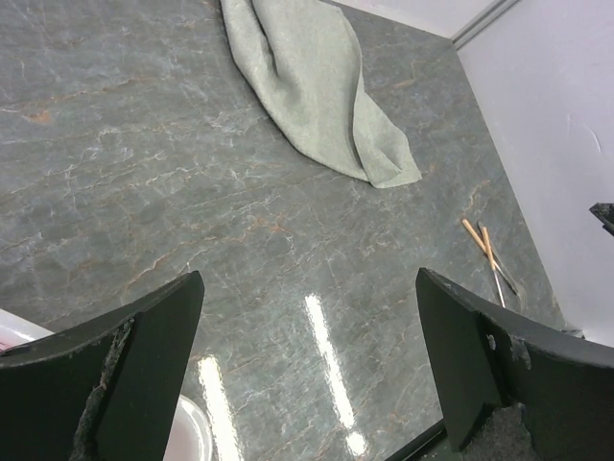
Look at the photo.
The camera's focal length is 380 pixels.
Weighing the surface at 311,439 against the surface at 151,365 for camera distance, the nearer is the surface at 151,365.
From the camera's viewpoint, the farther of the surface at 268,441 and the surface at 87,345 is the surface at 268,441.
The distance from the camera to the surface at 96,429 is 3.0 inches.
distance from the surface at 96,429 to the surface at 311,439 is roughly 14.6 inches
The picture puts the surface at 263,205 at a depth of 17.9 inches.
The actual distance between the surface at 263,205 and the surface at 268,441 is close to 10.0 inches.
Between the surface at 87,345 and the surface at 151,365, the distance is 1.1 inches.
